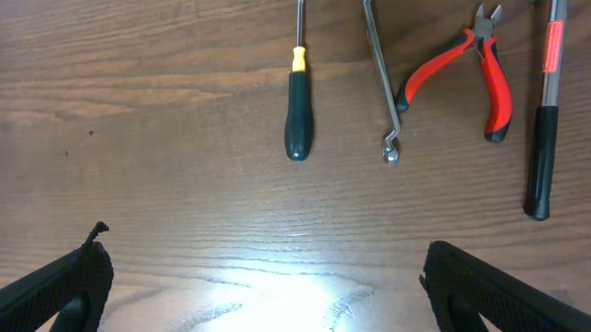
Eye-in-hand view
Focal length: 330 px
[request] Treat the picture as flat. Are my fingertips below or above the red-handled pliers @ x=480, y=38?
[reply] Below.
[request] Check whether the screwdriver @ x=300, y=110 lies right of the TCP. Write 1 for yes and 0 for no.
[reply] 1
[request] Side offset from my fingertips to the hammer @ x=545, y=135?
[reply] Right: 19.8 cm.
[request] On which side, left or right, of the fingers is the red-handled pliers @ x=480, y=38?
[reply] Right.
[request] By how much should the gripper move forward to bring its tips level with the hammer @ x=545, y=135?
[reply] About 14.3 cm.
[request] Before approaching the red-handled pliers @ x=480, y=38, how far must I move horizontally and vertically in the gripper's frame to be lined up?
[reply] Right: 16.6 cm and up: 4.4 cm.
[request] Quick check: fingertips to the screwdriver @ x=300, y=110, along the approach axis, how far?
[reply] About 19.5 cm.
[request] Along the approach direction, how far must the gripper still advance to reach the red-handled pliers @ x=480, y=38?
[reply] About 19.4 cm.
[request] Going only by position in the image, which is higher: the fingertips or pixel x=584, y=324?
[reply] The fingertips.
